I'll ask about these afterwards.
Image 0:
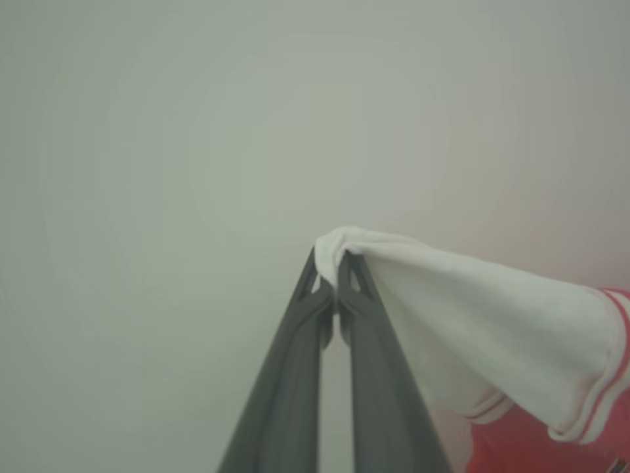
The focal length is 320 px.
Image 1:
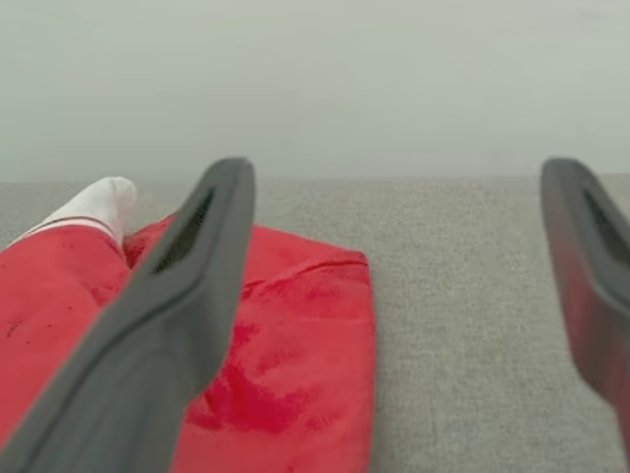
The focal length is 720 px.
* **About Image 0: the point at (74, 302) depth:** 287 mm
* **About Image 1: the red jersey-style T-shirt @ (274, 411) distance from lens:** 280 mm
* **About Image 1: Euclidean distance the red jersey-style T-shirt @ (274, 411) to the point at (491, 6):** 430 mm
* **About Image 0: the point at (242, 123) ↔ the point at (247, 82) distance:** 29 mm
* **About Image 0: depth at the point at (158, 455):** 326 mm
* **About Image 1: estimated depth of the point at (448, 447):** 278 mm
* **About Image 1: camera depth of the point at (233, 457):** 269 mm
